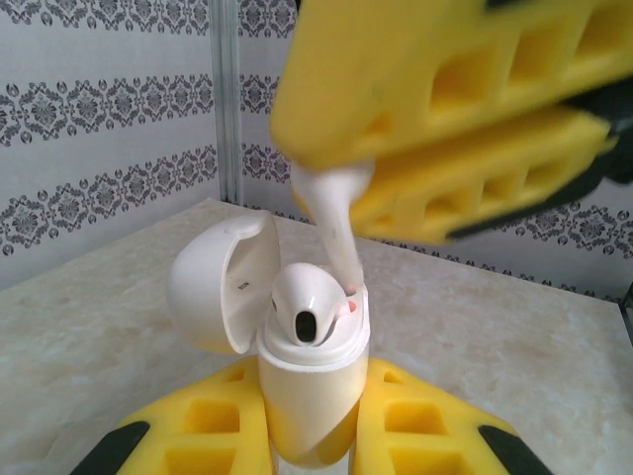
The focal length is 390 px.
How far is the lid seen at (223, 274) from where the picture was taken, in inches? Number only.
2.5
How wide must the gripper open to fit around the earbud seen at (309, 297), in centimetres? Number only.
1.3
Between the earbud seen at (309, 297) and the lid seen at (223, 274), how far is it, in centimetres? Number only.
1.5
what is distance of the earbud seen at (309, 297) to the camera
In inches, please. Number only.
2.6
